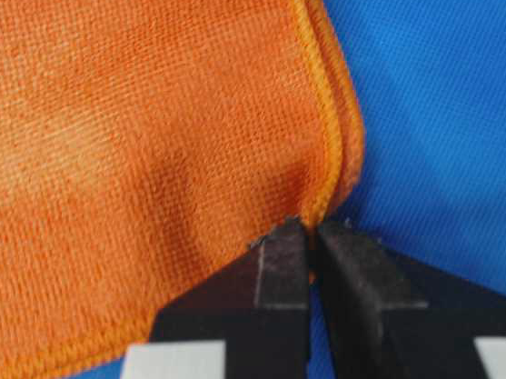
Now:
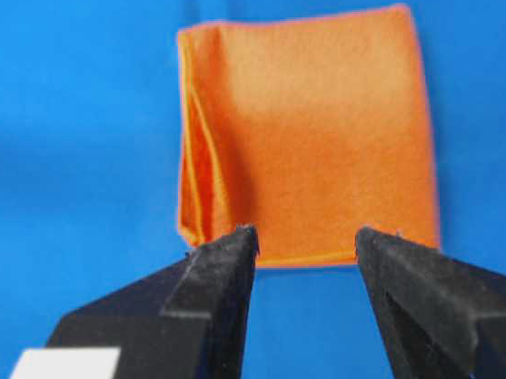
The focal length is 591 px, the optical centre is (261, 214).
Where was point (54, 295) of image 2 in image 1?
out of view
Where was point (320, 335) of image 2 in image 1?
out of view
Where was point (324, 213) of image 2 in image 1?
out of view
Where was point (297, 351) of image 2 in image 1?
out of view
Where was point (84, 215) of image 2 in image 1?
out of view
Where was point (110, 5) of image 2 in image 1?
out of view
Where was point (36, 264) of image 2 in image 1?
out of view
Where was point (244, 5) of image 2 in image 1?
out of view
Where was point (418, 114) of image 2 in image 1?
out of view
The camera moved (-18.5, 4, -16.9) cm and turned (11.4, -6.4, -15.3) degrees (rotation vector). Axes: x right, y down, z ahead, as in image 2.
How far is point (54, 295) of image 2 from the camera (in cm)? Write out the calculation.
Match in image 1: out of view, so can't triangulate
Depth by eye ≈ 34.1 cm
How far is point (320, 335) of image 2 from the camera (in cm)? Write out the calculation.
Match in image 1: out of view, so can't triangulate
Depth by eye ≈ 32.2 cm
